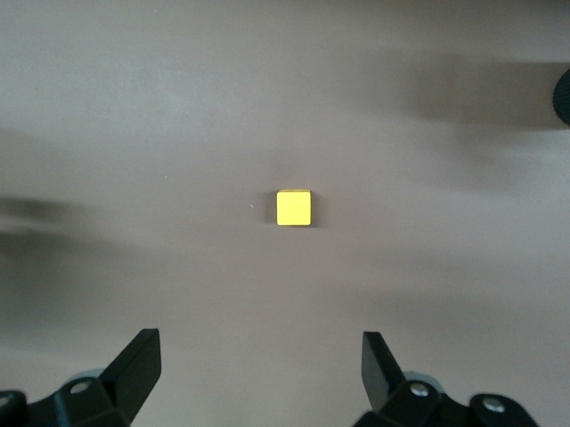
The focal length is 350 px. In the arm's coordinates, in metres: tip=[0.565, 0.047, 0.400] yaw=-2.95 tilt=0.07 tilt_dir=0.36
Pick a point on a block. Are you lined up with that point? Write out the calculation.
Block: pixel (293, 207)
Where the gripper would land: (294, 224)
Gap right in the image ≈ -0.001 m
Gap up in the image ≈ 0.025 m
Image right, in the arm's axes = (cos(yaw), sin(yaw)) = (cos(-2.95), sin(-2.95)) = (-0.982, -0.190)
Image up, in the arm's axes = (-sin(yaw), cos(yaw)) = (0.190, -0.982)
Move = gap right * image right + gap up * image up = -0.001 * (-0.982, -0.190) + 0.025 * (0.190, -0.982) = (0.006, -0.024) m
Goal = tip + move = (0.565, 0.047) + (0.006, -0.024) = (0.571, 0.023) m
Distance to move = sqrt(0.006^2 + (-0.024)^2) = 0.025 m
Lined up (within 0.02 m)? 0.025 >= 0.02, so no
